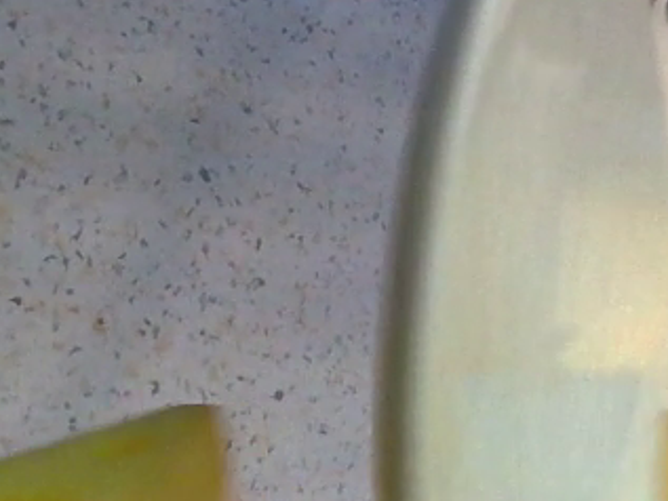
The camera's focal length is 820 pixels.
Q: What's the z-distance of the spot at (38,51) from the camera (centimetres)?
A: 20.7
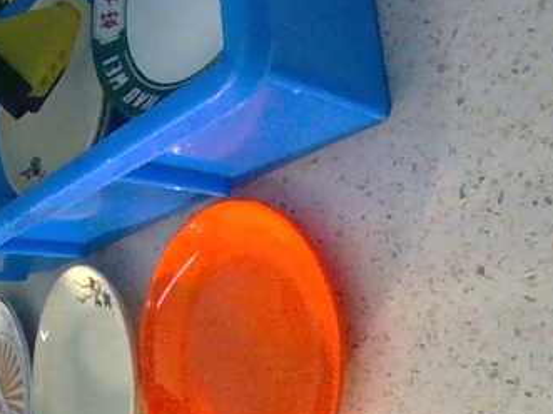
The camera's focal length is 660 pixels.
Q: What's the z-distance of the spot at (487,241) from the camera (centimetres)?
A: 24.5
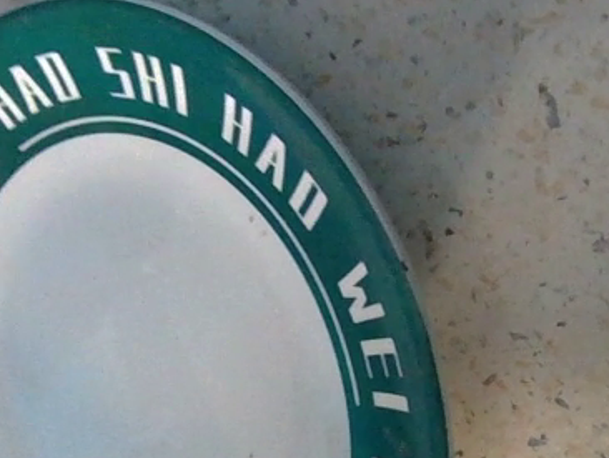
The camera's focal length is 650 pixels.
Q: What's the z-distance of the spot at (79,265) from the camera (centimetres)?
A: 17.2
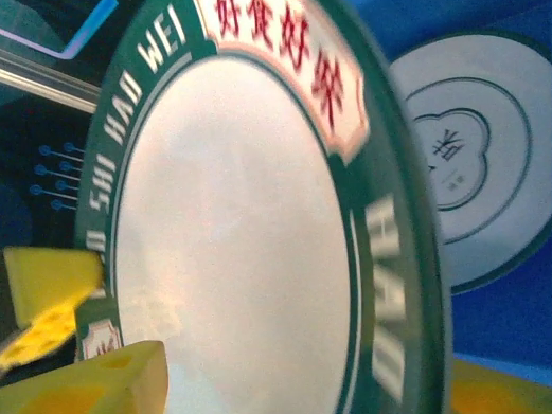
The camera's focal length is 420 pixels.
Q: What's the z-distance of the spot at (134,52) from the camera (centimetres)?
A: 15.1
